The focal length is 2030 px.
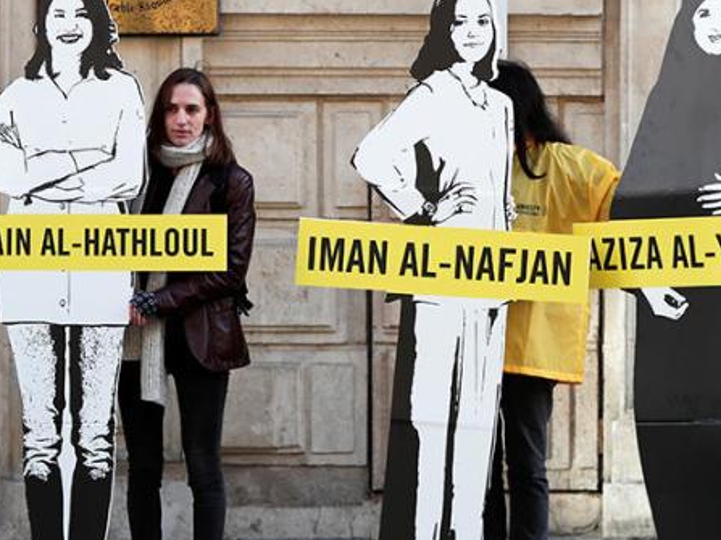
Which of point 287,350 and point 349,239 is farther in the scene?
point 287,350

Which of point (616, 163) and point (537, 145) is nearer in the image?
point (537, 145)

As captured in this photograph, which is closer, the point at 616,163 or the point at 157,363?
the point at 157,363

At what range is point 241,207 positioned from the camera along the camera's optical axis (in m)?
7.02

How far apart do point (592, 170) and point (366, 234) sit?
89 cm

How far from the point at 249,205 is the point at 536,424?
1.28 metres

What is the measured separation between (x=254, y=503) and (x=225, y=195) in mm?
2321

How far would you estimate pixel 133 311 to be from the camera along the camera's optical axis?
6.89 meters

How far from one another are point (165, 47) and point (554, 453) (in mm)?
2466

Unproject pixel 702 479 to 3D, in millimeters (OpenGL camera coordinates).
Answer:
(1157, -709, -6851)

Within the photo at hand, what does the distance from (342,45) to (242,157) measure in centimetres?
66

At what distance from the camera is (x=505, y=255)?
22.2 ft

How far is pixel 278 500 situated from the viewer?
896cm

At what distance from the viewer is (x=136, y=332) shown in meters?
6.99

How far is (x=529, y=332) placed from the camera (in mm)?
7044

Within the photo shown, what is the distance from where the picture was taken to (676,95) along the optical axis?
6.86 meters

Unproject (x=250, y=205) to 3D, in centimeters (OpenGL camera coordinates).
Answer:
(-38, 22, -704)

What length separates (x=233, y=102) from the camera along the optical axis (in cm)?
895

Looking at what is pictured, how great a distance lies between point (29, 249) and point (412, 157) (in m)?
1.34

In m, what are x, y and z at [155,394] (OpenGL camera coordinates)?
(-0.69, -0.42, -6.87)

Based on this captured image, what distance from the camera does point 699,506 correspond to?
6858 millimetres
